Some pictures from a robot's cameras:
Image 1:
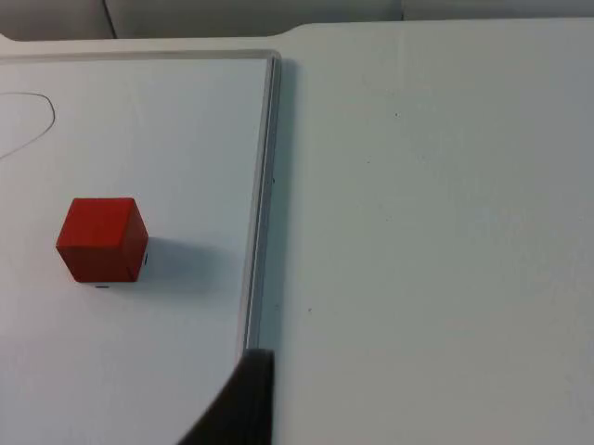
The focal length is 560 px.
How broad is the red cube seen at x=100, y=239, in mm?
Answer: roughly 74 mm
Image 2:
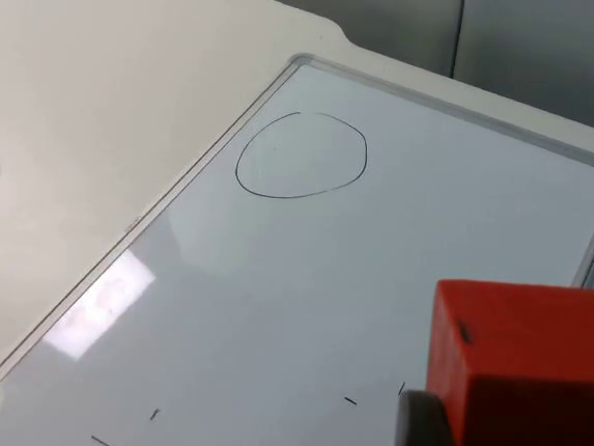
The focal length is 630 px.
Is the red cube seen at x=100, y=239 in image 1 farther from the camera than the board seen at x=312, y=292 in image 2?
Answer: nope
